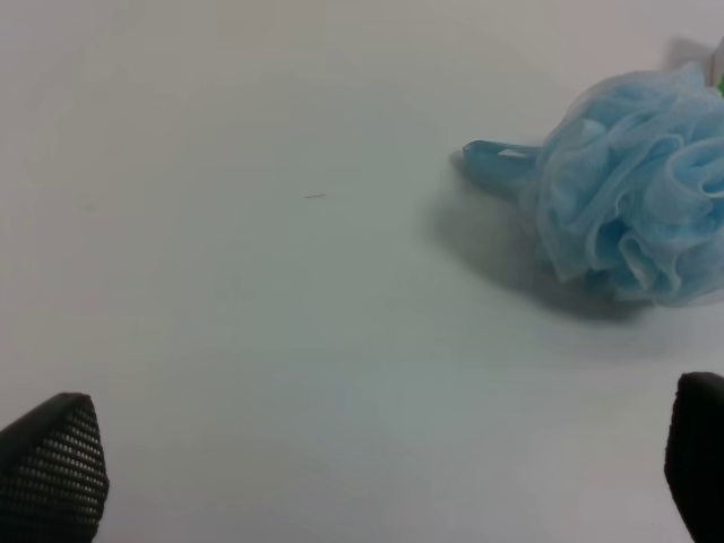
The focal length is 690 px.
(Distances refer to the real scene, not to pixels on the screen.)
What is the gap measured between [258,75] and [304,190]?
0.114 m

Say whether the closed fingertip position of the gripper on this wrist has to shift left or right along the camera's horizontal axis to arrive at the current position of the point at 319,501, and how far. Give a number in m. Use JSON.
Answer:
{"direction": "left", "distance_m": 0.027}

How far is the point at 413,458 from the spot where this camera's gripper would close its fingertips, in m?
0.255

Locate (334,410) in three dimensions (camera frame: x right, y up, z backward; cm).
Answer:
(-1.7, -7.5, -37.6)

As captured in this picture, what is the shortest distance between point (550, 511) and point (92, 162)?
1.159 ft

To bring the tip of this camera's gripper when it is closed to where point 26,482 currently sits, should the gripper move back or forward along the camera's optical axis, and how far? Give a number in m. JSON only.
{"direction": "back", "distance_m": 0.024}

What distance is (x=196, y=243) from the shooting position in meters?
0.429

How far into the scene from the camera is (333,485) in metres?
0.354

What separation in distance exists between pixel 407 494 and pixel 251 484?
80mm

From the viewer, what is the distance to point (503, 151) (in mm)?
455

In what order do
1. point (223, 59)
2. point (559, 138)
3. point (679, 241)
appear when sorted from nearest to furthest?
point (679, 241) → point (559, 138) → point (223, 59)

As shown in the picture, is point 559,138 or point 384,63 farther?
point 384,63

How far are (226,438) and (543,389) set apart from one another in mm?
176

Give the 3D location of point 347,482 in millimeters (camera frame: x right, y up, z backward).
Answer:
(-9, -108, -355)

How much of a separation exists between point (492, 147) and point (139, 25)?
0.290m

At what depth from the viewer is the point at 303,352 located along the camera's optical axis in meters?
0.393

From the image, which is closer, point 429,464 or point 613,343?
point 429,464

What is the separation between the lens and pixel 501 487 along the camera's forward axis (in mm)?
359

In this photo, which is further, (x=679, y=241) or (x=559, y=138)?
(x=559, y=138)

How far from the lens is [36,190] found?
17.54 inches

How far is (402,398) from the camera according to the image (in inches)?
15.02

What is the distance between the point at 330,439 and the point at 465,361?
0.089 metres

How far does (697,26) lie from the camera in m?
0.569

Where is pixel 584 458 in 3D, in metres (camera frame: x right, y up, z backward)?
(0.116, -0.099, -0.369)

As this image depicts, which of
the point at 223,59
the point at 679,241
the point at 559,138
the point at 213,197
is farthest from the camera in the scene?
the point at 223,59

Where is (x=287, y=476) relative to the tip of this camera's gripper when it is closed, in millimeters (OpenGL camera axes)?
(-43, -77, -235)

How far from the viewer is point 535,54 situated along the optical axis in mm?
541
